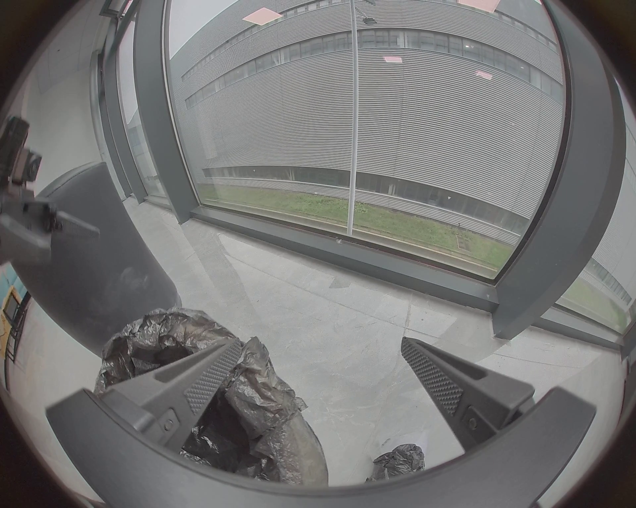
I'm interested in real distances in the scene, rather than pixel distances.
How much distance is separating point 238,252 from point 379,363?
552mm

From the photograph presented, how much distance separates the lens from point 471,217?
0.315 metres

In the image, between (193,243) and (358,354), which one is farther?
(193,243)

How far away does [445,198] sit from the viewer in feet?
1.077

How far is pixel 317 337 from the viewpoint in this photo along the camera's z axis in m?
0.357

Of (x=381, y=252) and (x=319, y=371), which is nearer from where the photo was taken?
(x=319, y=371)

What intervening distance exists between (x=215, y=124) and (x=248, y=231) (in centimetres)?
44.7

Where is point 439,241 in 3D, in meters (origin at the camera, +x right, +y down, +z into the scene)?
(0.321, -0.035, 0.392)

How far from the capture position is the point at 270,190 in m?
0.573

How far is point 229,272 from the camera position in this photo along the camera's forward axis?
1.717ft

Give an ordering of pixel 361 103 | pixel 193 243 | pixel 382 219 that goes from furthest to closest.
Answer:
pixel 193 243, pixel 382 219, pixel 361 103

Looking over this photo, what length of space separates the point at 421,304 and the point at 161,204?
1.776 m

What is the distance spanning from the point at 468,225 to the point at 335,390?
1.545ft

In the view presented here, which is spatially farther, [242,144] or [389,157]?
[242,144]

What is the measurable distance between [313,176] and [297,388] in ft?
1.710

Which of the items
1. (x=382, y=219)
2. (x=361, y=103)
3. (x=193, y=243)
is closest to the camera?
(x=361, y=103)

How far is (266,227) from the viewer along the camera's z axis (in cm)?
62.5

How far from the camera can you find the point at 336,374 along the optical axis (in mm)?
301

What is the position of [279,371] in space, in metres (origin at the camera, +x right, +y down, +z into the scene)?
(-0.076, 0.238, 0.307)

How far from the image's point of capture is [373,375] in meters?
0.293

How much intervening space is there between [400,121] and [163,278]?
685mm

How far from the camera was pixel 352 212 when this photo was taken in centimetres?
47.1

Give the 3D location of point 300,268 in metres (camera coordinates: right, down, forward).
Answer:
(-0.050, 0.039, 0.518)
